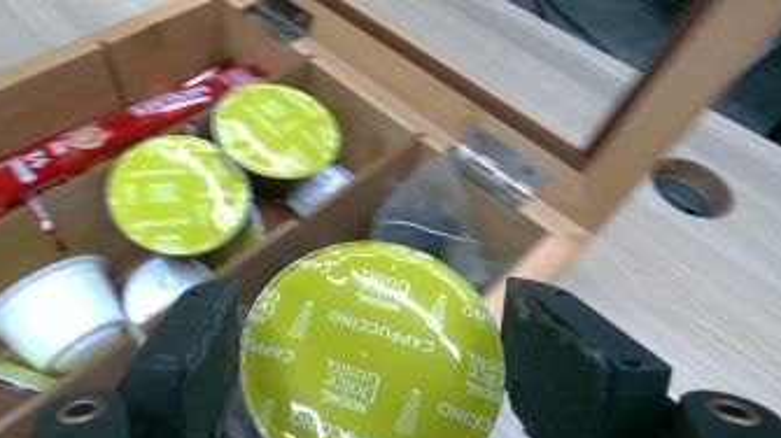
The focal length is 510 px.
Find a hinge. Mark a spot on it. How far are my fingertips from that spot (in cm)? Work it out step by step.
Where the fingertips would meet: at (365, 308), depth ~ 11.2 cm
Hinge: at (502, 173), depth ~ 20.7 cm
Forward = object depth - fingertip depth = 20.7 - 11.2 = 9.5 cm
Right of the fingertips ~ 6.3 cm
Down from the fingertips ~ -5.0 cm
Straight-line distance = sqrt(forward**2 + right**2 + down**2) = sqrt(9.5**2 + 6.3**2 + (-5.0)**2) = 12.4 cm
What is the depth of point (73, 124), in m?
0.251
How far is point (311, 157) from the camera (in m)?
0.211
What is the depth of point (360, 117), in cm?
23.3
